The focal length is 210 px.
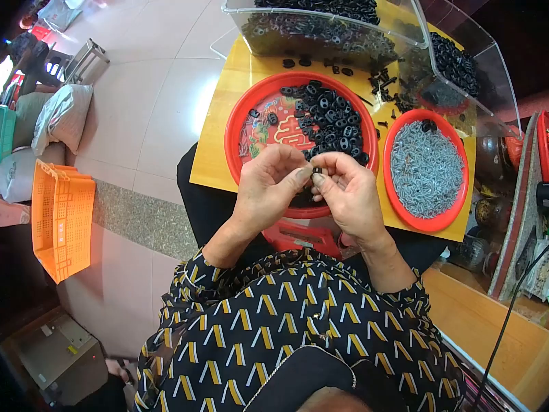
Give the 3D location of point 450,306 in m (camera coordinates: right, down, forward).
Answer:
(0.570, 0.335, 0.449)

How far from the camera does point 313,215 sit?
0.313 m

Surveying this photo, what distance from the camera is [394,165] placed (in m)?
0.317

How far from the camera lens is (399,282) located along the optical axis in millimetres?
257

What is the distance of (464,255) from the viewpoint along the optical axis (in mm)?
683

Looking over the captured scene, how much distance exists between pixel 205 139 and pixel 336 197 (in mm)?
246

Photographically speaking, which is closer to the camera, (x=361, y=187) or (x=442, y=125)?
(x=361, y=187)

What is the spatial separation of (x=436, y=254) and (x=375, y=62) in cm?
45.1

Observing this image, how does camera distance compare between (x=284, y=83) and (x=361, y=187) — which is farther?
(x=284, y=83)

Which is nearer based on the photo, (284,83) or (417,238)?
(284,83)

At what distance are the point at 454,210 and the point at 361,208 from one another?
1.013ft

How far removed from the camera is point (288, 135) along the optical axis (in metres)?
0.330

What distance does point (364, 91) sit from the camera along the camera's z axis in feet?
1.051

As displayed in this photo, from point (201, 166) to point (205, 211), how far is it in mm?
98

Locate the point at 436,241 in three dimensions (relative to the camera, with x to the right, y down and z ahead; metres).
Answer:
(0.371, 0.084, 0.376)

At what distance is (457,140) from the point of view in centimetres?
30.4

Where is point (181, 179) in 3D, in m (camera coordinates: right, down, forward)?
(-0.189, -0.054, 0.396)

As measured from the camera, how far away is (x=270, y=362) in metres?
0.154

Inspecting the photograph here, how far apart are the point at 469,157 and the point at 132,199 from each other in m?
1.304

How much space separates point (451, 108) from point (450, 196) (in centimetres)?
19.7

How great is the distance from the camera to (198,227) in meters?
0.413
